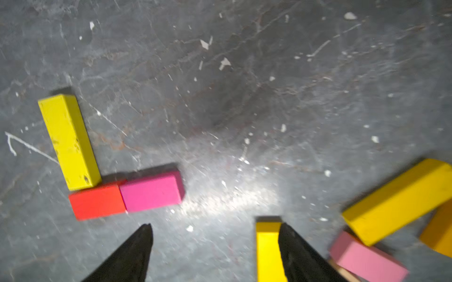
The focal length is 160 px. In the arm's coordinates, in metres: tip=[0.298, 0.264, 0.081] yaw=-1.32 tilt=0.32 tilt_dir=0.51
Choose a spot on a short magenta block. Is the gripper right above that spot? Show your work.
Short magenta block: pixel (365, 260)
Spot straight below the gripper: (225, 182)
Gap right in the image ≈ 0.136 m
Gap up in the image ≈ -0.066 m
Image right, in the arm's axes = (cos(yaw), sin(yaw)) = (cos(-1.32), sin(-1.32)) = (0.248, -0.969)
Image up, in the arm's axes = (-sin(yaw), cos(yaw)) = (0.969, 0.248)
Move = gap right × image right + gap up × image up = 0.136 × (0.248, -0.969) + (-0.066) × (0.969, 0.248) = (-0.030, -0.148) m
New position = tip + move = (0.298, 0.264) + (-0.030, -0.148) = (0.268, 0.116) m
Length of the move = √((-0.030)² + (-0.148)²) = 0.151 m
Lined up (within 0.02 m)? 0.151 ≥ 0.02, so no
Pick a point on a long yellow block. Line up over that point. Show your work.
Long yellow block: pixel (270, 269)
Spot straight below the gripper: (225, 182)
Gap right in the image ≈ 0.047 m
Gap up in the image ≈ -0.081 m
Image right, in the arm's axes = (cos(yaw), sin(yaw)) = (cos(-1.32), sin(-1.32)) = (0.248, -0.969)
Image up, in the arm's axes = (-sin(yaw), cos(yaw)) = (0.969, 0.248)
Move = gap right × image right + gap up × image up = 0.047 × (0.248, -0.969) + (-0.081) × (0.969, 0.248) = (-0.067, -0.066) m
New position = tip + move = (0.298, 0.264) + (-0.067, -0.066) = (0.231, 0.198) m
Length of the move = √((-0.067)² + (-0.066)²) = 0.094 m
Already lined up (within 0.02 m)? 0.094 ≥ 0.02, so no
